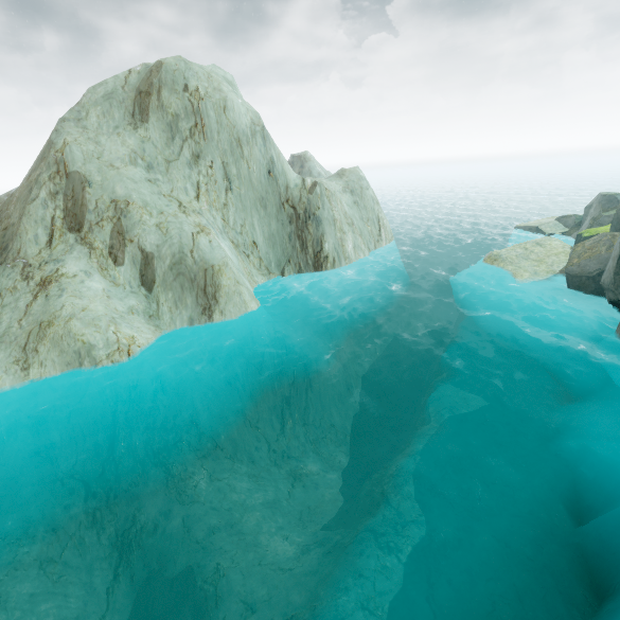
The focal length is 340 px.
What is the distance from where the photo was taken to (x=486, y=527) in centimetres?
1092

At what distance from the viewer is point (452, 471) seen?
12898 millimetres

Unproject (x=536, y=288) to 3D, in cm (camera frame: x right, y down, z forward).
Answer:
(1270, -120, 1920)

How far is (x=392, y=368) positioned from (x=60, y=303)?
820 inches

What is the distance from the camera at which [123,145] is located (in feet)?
61.7

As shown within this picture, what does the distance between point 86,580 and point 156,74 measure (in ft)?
82.2

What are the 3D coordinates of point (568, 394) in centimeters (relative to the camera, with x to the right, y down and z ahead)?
(1295, 424, 1723)

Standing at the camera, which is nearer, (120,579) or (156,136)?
(120,579)

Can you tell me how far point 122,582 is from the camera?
41.1 ft

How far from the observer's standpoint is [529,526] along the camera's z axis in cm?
1089

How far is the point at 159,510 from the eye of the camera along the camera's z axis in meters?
13.4

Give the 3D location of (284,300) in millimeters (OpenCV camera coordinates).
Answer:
(-1773, -675, 23378)

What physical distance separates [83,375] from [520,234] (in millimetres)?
35711

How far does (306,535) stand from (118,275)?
48.1ft

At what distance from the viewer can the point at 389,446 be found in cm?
2017

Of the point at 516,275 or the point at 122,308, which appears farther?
the point at 516,275

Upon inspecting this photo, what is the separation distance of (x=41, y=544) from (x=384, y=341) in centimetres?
2179

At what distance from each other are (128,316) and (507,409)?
1815 centimetres

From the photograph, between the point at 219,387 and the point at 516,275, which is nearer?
the point at 219,387

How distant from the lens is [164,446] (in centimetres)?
1430

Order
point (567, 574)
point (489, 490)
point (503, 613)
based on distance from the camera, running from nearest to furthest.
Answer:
point (503, 613), point (567, 574), point (489, 490)

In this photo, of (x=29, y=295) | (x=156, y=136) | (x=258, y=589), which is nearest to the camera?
(x=258, y=589)

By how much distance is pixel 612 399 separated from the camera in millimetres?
14202
